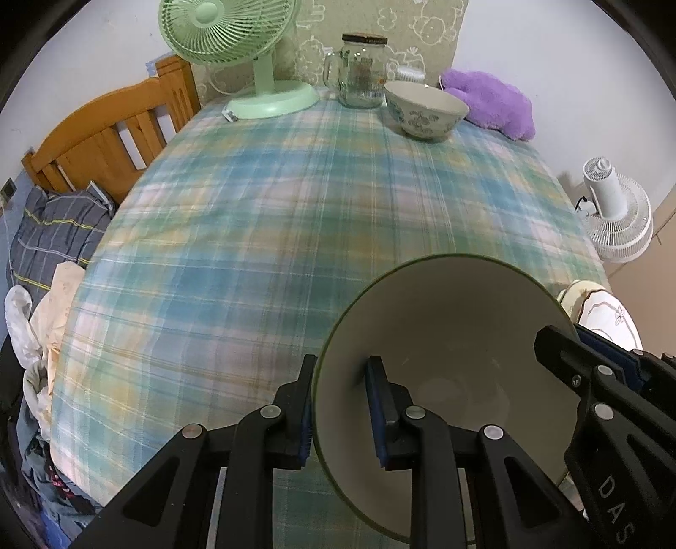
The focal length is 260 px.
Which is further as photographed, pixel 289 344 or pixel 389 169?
pixel 389 169

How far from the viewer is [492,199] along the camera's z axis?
26.9 centimetres

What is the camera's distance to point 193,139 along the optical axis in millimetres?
306

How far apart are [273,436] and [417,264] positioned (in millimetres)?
92

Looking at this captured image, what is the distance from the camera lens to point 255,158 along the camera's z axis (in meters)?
0.277

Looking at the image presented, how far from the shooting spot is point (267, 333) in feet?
0.594

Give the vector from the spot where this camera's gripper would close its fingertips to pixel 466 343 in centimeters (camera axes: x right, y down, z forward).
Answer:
(7.0, -0.8, 0.0)

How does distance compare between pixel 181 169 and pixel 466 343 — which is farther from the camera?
pixel 181 169

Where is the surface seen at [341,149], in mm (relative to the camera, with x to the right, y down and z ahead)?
(1, -182, 289)

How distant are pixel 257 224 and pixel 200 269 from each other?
67 millimetres

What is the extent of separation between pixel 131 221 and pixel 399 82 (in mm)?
415

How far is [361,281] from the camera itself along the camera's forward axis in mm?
205

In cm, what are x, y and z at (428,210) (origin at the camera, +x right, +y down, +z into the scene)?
(9.0, -8.7, 24.7)

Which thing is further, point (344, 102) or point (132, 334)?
point (344, 102)

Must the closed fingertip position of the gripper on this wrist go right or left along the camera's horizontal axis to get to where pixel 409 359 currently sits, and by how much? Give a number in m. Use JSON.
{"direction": "right", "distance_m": 0.037}

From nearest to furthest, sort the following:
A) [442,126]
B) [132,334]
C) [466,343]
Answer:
[466,343] → [132,334] → [442,126]

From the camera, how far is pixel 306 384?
9.1 cm

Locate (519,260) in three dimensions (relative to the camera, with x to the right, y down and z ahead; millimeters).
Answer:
(190, -36, 227)

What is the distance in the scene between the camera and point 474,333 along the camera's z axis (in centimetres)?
12.8

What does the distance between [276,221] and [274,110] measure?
25.4cm

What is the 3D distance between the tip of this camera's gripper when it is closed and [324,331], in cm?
5.6

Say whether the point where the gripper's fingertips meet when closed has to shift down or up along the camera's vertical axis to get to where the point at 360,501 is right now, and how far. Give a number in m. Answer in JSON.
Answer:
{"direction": "down", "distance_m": 0.037}

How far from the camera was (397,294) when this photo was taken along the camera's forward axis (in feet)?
0.384

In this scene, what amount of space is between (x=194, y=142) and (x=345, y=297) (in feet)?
1.131

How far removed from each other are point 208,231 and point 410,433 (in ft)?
0.773

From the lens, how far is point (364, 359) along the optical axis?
113mm

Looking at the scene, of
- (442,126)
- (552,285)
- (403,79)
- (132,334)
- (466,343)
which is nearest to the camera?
(466,343)
